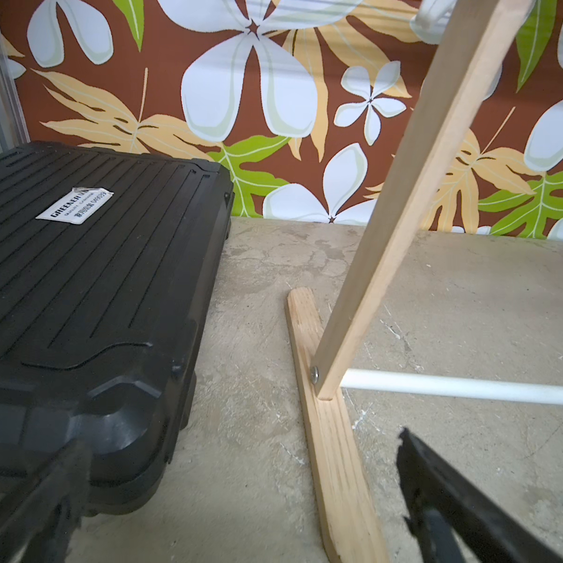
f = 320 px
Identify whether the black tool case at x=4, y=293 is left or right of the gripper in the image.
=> left
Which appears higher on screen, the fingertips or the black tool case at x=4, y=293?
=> the black tool case at x=4, y=293
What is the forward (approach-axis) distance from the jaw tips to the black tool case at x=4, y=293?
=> approx. 0.104 meters
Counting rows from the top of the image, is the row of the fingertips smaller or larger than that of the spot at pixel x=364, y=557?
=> smaller
